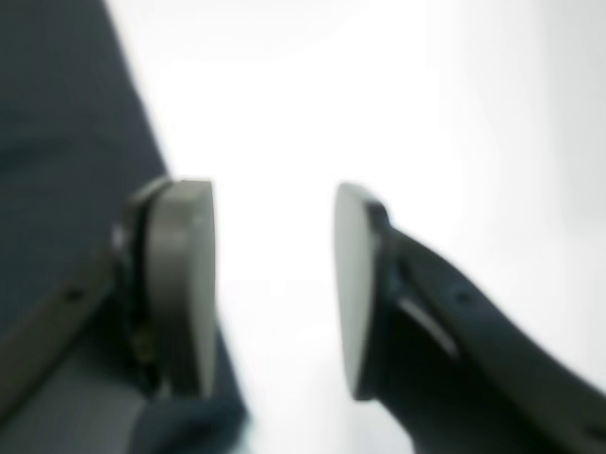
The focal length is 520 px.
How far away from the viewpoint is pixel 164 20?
0.670 feet

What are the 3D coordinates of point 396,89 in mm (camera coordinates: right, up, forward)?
(36, 53, 207)

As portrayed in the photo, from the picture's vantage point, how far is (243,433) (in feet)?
0.509

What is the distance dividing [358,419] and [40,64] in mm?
171

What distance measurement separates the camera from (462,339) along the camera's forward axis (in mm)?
71

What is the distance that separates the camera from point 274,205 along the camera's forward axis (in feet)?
0.599

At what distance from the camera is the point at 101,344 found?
0.077m

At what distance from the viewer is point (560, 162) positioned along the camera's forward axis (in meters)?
0.206

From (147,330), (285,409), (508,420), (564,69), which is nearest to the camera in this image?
(508,420)

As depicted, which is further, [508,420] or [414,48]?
[414,48]

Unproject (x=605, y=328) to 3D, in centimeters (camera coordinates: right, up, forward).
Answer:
(10.4, -3.5, 18.3)

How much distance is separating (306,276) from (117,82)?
102 millimetres

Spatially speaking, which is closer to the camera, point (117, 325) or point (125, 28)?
point (117, 325)

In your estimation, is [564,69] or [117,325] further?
[564,69]

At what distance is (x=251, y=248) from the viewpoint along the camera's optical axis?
0.578ft

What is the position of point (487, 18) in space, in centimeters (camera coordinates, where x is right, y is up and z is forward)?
(7.7, 8.7, 22.7)

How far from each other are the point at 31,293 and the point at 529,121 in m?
0.195

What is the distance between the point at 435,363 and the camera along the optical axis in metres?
0.076

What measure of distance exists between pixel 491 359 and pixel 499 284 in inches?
4.89

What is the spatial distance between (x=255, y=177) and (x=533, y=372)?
13.4cm

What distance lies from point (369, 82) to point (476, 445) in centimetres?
16.3

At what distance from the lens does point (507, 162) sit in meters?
0.202

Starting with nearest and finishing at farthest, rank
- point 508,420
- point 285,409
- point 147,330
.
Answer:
1. point 508,420
2. point 147,330
3. point 285,409
